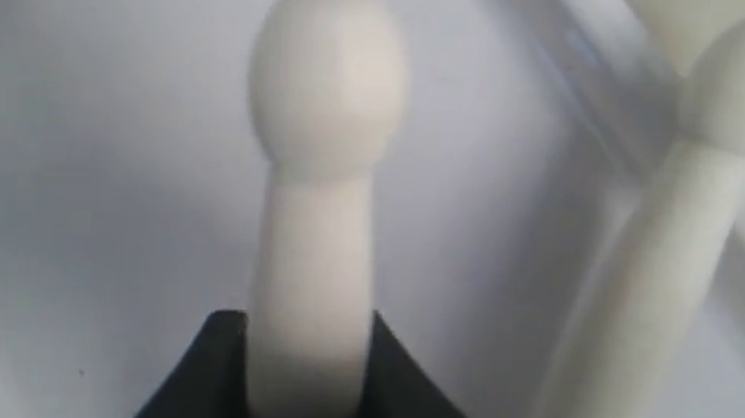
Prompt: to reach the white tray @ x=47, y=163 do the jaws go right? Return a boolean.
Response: False

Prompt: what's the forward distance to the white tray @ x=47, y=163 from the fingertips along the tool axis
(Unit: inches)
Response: Approximately 3.2 inches.

